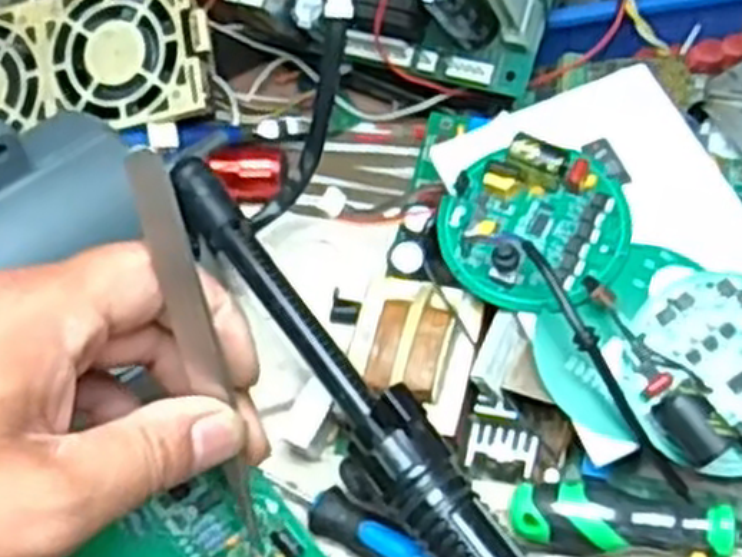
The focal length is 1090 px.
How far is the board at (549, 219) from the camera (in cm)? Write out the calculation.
Endpoints: (436, 223), (632, 223)
Physical size ≈ 7.3 cm
Size in pixels = 632 - 436 = 196 px
Depth = focal length * physical size / size in pixels = 1090 * 7.3 / 196 = 40.6 cm
